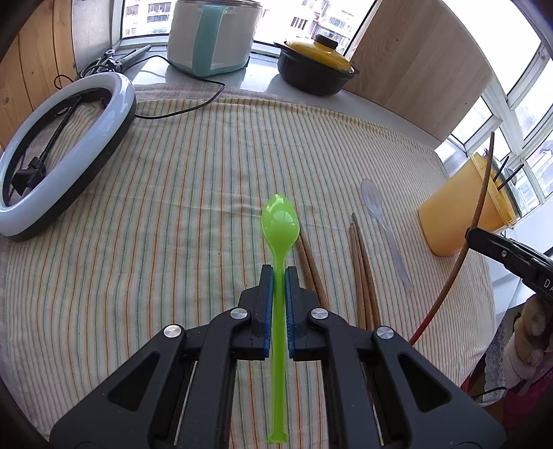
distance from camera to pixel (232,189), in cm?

Its depth is about 20.1 cm.

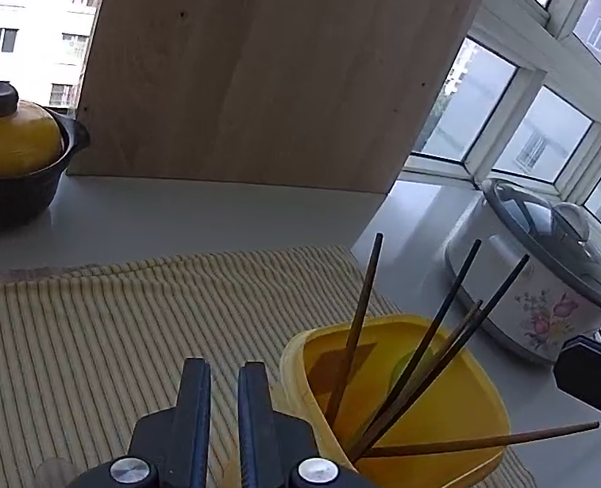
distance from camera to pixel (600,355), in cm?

Its depth is about 15.5 cm.

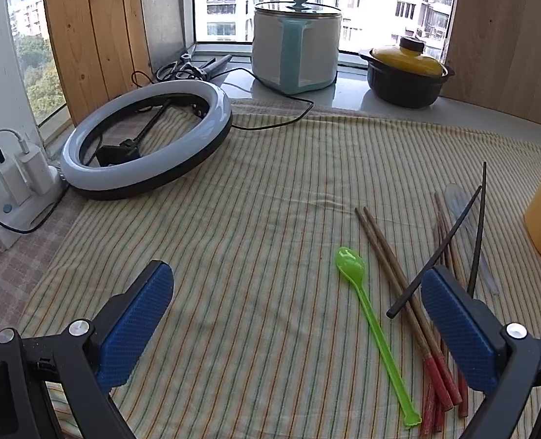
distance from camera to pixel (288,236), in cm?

Its depth is about 28.8 cm.

